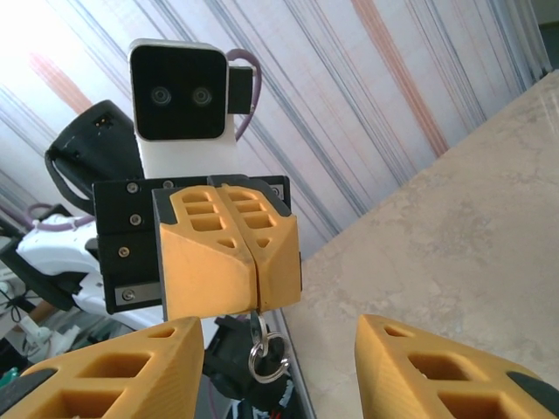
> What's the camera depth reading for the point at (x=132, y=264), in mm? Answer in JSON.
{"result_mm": 166}
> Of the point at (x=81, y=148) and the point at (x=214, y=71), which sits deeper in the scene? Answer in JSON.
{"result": "point at (x=81, y=148)"}
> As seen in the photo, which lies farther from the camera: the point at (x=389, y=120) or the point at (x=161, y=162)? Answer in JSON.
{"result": "point at (x=389, y=120)"}
